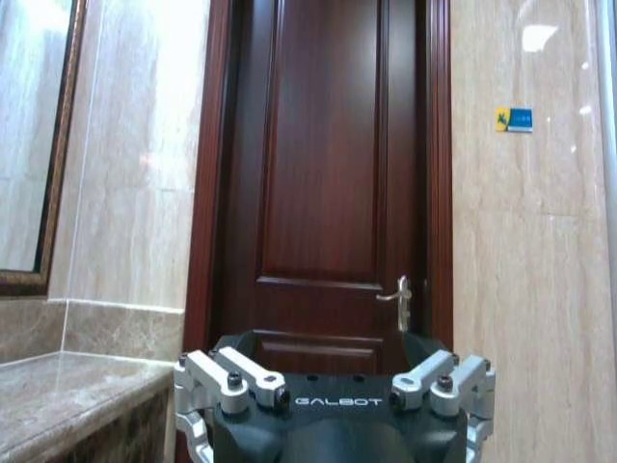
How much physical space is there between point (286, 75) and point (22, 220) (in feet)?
2.90

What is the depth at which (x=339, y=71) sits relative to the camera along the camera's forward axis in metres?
1.15

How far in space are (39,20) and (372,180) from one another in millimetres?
1130

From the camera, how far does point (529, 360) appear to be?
95.2cm

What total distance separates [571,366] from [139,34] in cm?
162.0

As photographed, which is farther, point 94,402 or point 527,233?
point 527,233

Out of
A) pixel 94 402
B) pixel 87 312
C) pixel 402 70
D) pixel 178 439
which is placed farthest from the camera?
pixel 402 70

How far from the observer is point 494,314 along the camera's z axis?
96.8 cm

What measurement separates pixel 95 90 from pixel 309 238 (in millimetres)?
822

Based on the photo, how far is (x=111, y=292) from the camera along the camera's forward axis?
99.4 centimetres

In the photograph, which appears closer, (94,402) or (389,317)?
(94,402)

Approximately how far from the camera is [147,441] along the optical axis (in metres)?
0.83

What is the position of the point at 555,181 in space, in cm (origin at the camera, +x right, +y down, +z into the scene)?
(77.6, -13.0, 100.7)

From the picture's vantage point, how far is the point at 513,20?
107.5cm

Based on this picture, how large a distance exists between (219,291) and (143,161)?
41.2 cm

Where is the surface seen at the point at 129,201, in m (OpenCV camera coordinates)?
(-0.601, -0.086, 1.029)

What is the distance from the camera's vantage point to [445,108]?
102.2 centimetres

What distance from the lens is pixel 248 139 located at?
112.4 centimetres

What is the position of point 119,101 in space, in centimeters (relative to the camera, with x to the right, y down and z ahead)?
(-66.1, -34.2, 106.8)

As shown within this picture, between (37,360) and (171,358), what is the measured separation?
324 millimetres

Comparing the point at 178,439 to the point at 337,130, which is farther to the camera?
the point at 337,130

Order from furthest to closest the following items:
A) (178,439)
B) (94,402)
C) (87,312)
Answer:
1. (87,312)
2. (178,439)
3. (94,402)

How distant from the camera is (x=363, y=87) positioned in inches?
45.15
